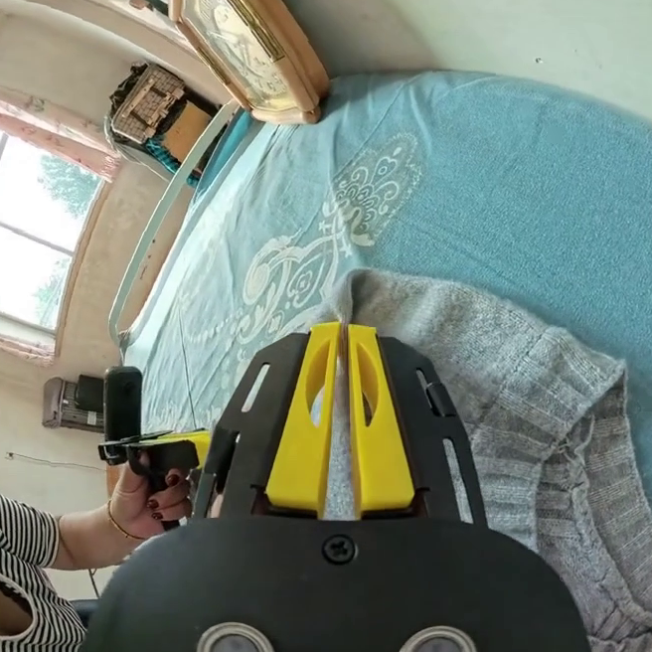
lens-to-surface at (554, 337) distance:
10.0 centimetres
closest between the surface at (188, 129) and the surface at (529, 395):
The surface at (529, 395)
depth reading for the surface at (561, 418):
8.8 centimetres
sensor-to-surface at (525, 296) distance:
13.7 centimetres
